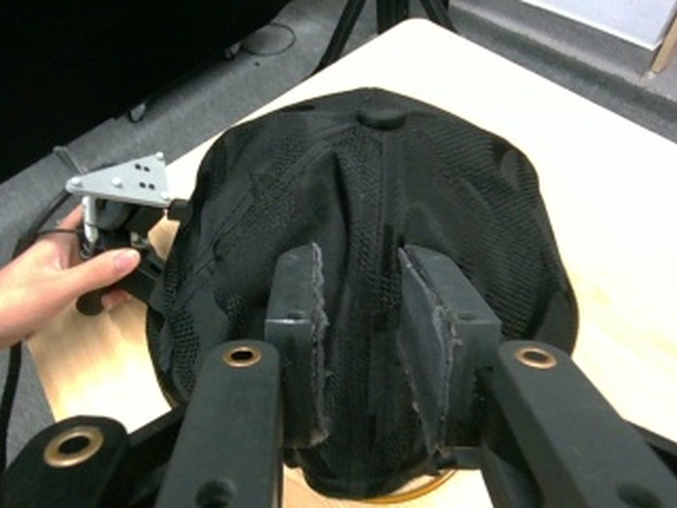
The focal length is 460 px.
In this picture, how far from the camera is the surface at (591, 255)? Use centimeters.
Looks like 40.2 cm.
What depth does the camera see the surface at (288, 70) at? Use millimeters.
Looks like 1642 mm.
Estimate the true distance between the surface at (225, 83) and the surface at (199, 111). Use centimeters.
Roughly 15.7 cm in a straight line.
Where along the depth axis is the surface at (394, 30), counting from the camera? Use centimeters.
61.3 cm, roughly.
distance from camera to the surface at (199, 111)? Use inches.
It's roughly 61.6 in from the lens.
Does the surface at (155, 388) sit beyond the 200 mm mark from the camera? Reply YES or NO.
YES
